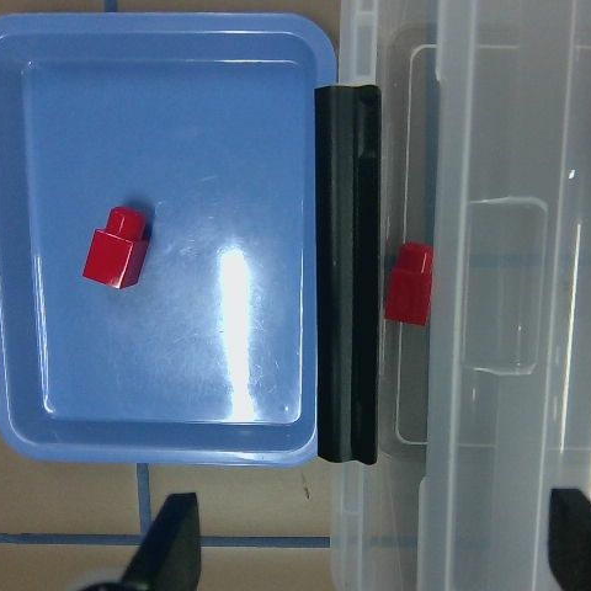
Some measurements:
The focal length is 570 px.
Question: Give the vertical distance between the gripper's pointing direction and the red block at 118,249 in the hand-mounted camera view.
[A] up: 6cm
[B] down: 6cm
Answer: A

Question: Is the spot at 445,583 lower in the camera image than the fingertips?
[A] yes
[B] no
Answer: A

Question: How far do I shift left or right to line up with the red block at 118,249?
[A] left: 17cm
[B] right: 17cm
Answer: A

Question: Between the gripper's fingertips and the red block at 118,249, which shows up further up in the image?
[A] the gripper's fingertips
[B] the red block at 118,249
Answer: B

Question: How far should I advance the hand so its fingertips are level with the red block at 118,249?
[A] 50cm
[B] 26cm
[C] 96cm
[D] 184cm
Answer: B

